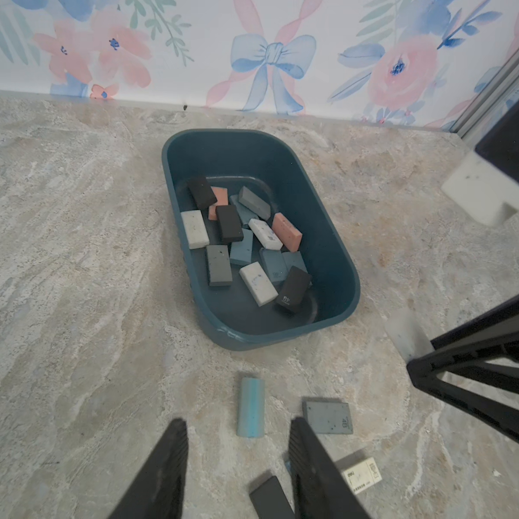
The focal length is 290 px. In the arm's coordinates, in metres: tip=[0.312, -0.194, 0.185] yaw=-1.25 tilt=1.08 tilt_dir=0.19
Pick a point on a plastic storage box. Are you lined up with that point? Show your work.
Plastic storage box: pixel (321, 234)
Going straight down, the gripper lands at: (190, 457)
Error right in the picture ≈ 0.122 m
Error up in the picture ≈ 0.195 m
Picture right, in the arm's axes = (cos(yaw), sin(yaw)) = (cos(-1.25), sin(-1.25)) = (0.315, -0.949)
Picture up, in the arm's axes = (-sin(yaw), cos(yaw)) = (0.949, 0.315)
Move = error right × picture right + error up × picture up = 0.122 × (0.315, -0.949) + 0.195 × (0.949, 0.315) = (0.223, -0.054) m
New position = tip + move = (0.312, -0.194) + (0.223, -0.054) = (0.535, -0.248) m
Length of the move = √(0.223² + (-0.054)²) = 0.229 m
Lined up (within 0.02 m)? 0.229 ≥ 0.02, so no
